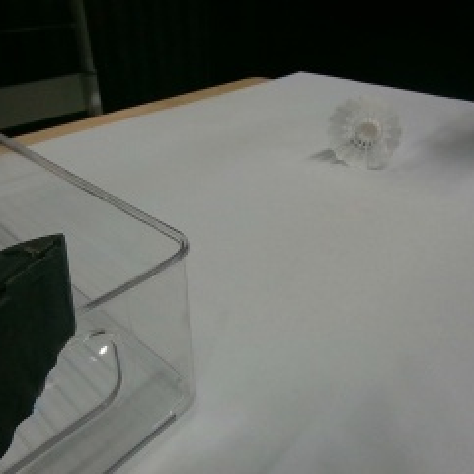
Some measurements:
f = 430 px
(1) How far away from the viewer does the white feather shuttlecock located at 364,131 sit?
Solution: About 39.2 centimetres.
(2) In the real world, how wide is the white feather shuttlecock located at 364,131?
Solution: roughly 6.2 centimetres
